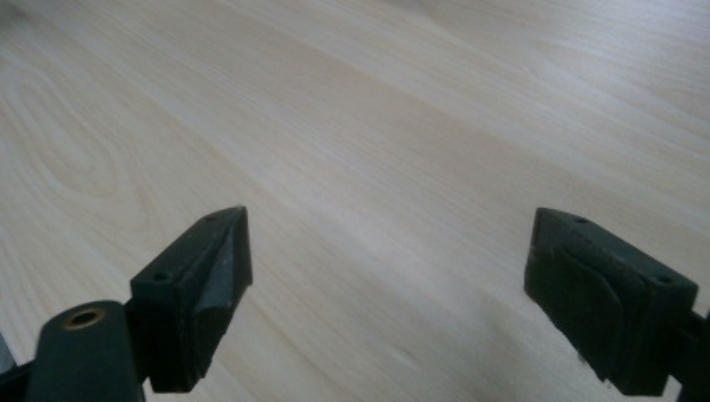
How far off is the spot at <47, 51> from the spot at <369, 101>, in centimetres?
Around 22.9 centimetres
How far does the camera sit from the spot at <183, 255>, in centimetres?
Around 7.0 centimetres
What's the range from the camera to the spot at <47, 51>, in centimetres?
Around 24.5 centimetres
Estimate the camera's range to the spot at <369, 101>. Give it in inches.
Around 7.2 inches
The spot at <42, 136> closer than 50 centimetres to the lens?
Yes
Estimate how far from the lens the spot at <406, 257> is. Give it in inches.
Around 5.6 inches
